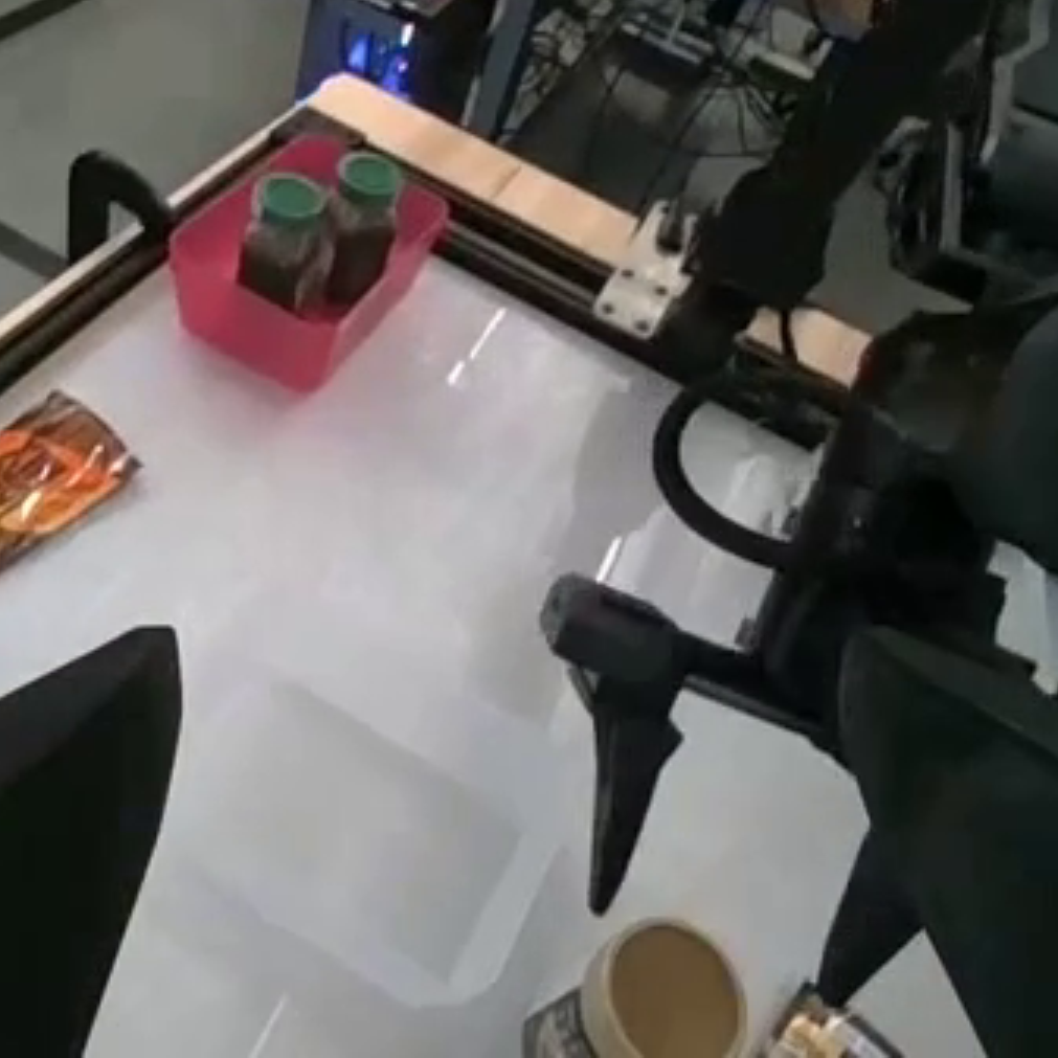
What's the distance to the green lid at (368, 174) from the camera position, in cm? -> 66.8 centimeters.
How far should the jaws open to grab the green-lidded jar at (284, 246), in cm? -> 5.4 centimeters.
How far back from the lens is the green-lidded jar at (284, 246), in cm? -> 64.2 centimeters.
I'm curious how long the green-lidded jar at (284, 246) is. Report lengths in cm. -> 7.9 centimeters.
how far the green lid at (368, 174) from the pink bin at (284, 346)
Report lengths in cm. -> 12.7 centimeters.
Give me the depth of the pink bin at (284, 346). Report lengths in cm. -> 66.2 centimeters.
